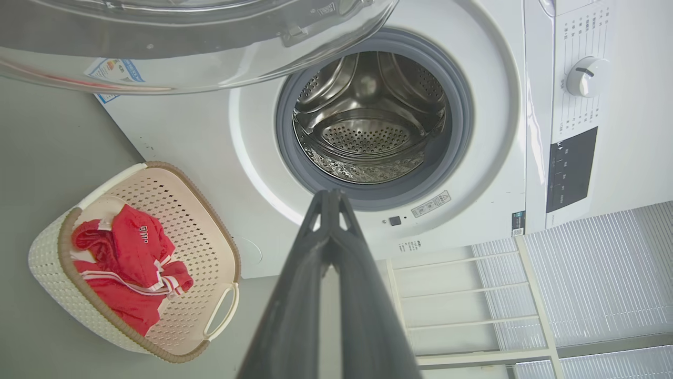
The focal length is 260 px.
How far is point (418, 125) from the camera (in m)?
0.479
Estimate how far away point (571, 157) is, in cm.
44.6
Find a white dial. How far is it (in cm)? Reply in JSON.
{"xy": [590, 72], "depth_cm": 35.9}
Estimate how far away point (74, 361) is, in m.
0.375
